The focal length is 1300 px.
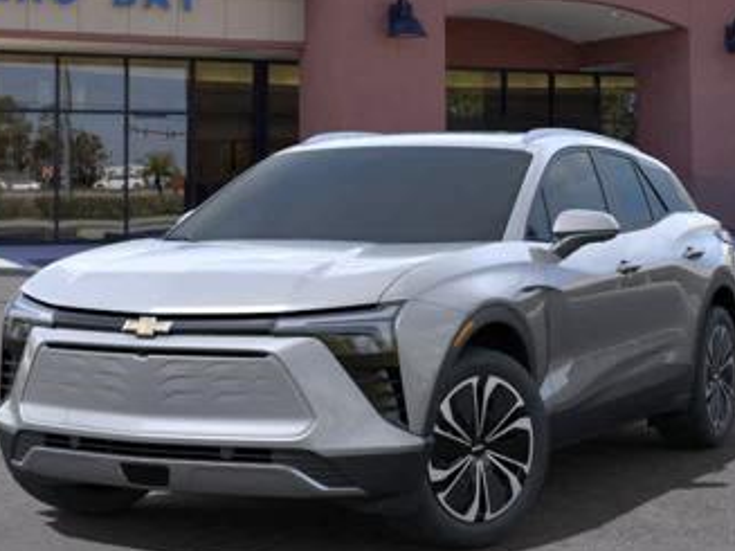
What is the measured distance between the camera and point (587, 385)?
5.88 meters

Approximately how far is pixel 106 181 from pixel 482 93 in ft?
29.7

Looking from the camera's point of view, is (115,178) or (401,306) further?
(115,178)

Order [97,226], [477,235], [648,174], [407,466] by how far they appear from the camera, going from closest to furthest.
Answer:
[407,466], [477,235], [648,174], [97,226]

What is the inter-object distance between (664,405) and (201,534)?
2638 mm

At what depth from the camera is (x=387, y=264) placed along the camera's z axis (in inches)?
195

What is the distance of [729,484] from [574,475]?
2.43ft

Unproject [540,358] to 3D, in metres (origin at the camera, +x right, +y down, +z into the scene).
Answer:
(0.73, 0.35, 5.49)

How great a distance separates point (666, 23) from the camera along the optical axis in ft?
88.5

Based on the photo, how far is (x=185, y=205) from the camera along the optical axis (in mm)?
27013

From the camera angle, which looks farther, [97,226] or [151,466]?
[97,226]

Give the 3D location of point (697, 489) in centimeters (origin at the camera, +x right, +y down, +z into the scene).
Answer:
(157, 101, 624)

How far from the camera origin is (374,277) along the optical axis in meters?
4.85

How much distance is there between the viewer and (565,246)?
5801mm

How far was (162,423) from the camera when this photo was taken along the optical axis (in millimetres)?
4708

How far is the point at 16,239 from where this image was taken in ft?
84.4

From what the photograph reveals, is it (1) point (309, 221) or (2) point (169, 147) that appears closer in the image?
(1) point (309, 221)

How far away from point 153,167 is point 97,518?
2181cm

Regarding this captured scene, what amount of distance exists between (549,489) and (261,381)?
208cm

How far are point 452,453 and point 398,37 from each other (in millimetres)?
19415

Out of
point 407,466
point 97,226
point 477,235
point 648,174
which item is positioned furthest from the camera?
point 97,226

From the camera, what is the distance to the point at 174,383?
4692 mm

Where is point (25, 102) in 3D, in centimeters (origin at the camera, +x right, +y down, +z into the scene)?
(-682, -345, 2569)
